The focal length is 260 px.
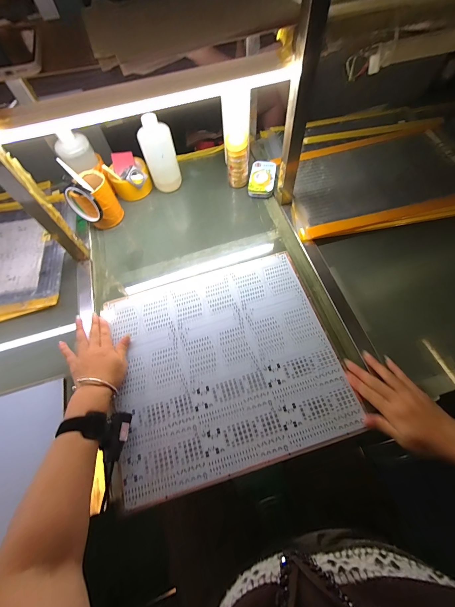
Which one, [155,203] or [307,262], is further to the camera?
[155,203]

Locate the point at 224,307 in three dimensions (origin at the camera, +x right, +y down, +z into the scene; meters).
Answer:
(-0.006, 0.009, 0.530)

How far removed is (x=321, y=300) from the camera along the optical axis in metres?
0.529

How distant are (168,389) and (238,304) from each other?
210 millimetres

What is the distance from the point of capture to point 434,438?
360 mm

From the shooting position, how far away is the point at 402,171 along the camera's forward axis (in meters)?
0.696

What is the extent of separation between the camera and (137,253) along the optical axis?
60.7cm

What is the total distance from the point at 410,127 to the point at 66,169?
35.51 inches

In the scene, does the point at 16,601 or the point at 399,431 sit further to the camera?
the point at 399,431

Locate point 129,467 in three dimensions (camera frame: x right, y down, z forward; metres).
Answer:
(-0.156, 0.261, 0.412)

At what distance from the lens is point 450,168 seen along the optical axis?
2.205 feet

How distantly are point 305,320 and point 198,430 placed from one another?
10.98 inches

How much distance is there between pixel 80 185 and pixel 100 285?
23.1cm

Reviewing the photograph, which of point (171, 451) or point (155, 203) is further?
point (155, 203)

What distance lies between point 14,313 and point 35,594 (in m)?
0.495

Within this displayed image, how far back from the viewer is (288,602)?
0.214m

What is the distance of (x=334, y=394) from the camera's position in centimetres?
44.7

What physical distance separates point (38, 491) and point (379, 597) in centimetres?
33.5

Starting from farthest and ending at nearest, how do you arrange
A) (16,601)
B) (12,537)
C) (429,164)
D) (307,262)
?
(429,164), (307,262), (12,537), (16,601)

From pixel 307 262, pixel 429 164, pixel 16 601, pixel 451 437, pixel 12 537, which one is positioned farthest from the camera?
pixel 429 164

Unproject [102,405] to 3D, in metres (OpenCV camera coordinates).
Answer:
(-0.191, 0.156, 0.395)

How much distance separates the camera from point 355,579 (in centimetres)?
22.0

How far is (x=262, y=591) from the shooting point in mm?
221
